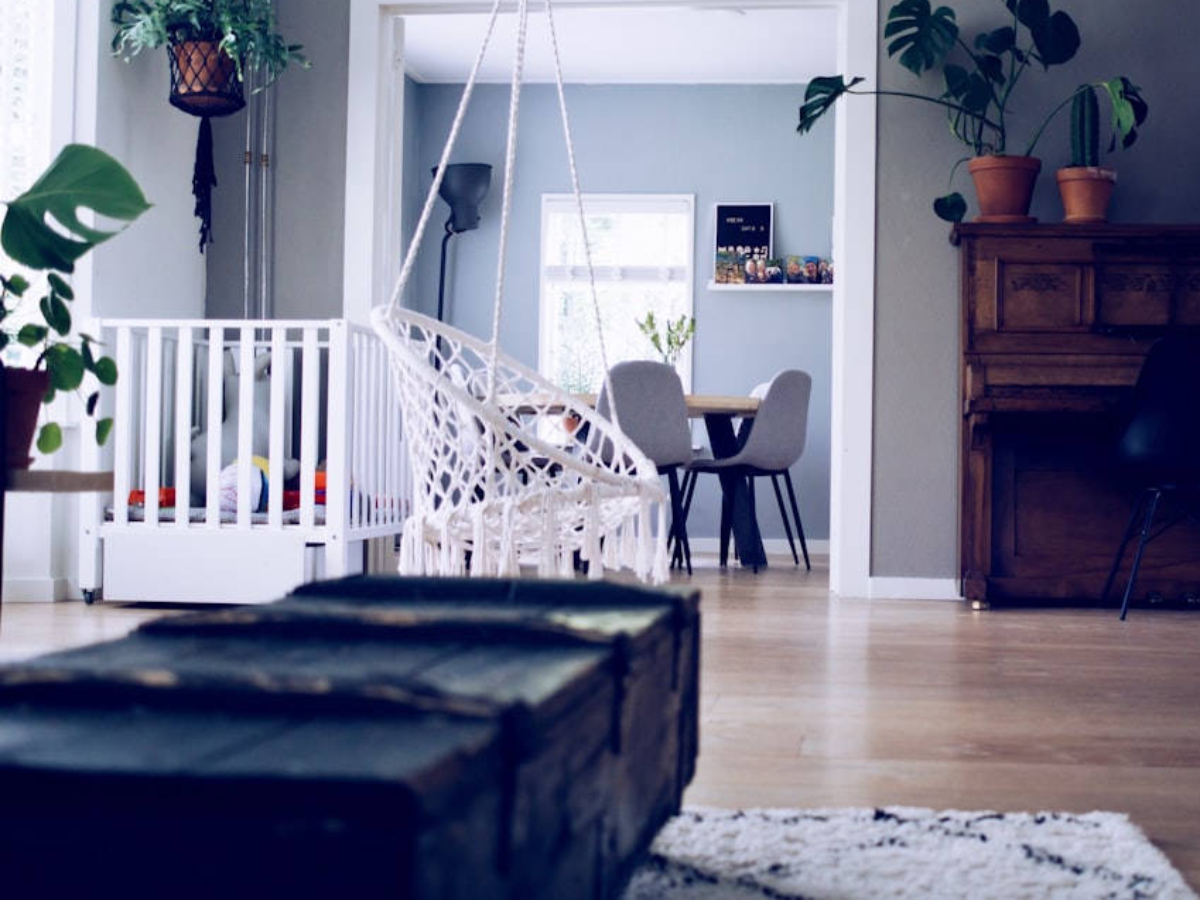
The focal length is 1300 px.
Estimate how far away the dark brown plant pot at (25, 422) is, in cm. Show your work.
Edge pixels: (25, 367), (25, 468)
Physical size ≈ 12.3 cm
Size in pixels = 468 - 367 = 101 px
Depth = focal length · physical size / size in pixels = 1300 · 12.3 / 101 = 158.3 cm
